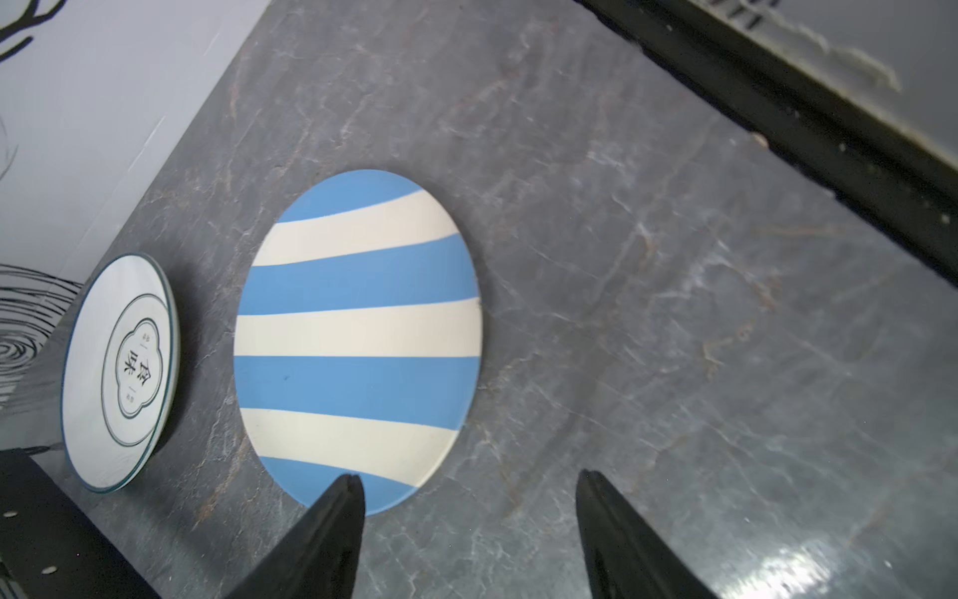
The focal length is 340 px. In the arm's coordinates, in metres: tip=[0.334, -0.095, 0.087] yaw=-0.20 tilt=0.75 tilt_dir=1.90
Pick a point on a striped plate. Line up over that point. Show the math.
Striped plate: at (357, 346)
Spot straight below the gripper: (540, 433)
Gap right in the picture ≈ -0.119 m
Gap up in the picture ≈ 0.041 m
Picture right, in the arm's axes = (cos(yaw), sin(yaw)) = (cos(-0.20), sin(-0.20)) = (0.980, -0.199)
Picture up, in the arm's axes = (-sin(yaw), cos(yaw)) = (0.199, 0.980)
Move = gap right × picture right + gap up × picture up = -0.119 × (0.980, -0.199) + 0.041 × (0.199, 0.980) = (-0.108, 0.064) m
New position = tip + move = (0.334, -0.095) + (-0.108, 0.064) = (0.226, -0.031) m
Distance to move = √((-0.108)² + 0.064²) = 0.126 m
Lined up to begin with (within 0.02 m)? 0.126 ≥ 0.02, so no
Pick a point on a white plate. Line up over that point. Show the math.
White plate: at (121, 367)
Spot straight below the gripper: (540, 433)
Gap right in the picture ≈ -0.415 m
Gap up in the picture ≈ 0.023 m
Picture right, in the arm's axes = (cos(yaw), sin(yaw)) = (cos(-0.20), sin(-0.20)) = (0.980, -0.199)
Picture up, in the arm's axes = (-sin(yaw), cos(yaw)) = (0.199, 0.980)
Move = gap right × picture right + gap up × picture up = -0.415 × (0.980, -0.199) + 0.023 × (0.199, 0.980) = (-0.402, 0.105) m
New position = tip + move = (0.334, -0.095) + (-0.402, 0.105) = (-0.068, 0.010) m
Distance to move = √((-0.402)² + 0.105²) = 0.415 m
Lined up to begin with (within 0.02 m)? 0.415 ≥ 0.02, so no
